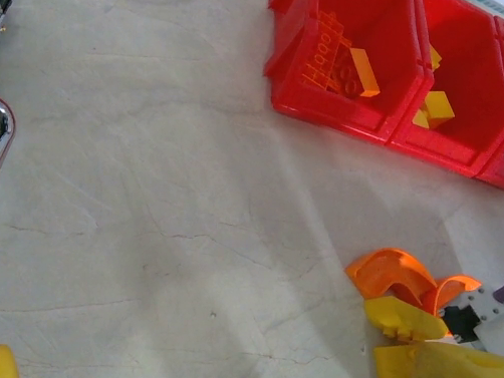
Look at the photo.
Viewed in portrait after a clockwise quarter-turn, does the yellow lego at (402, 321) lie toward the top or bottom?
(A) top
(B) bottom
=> B
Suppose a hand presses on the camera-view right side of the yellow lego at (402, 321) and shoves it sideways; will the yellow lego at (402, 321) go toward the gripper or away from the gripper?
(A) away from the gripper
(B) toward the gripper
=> B
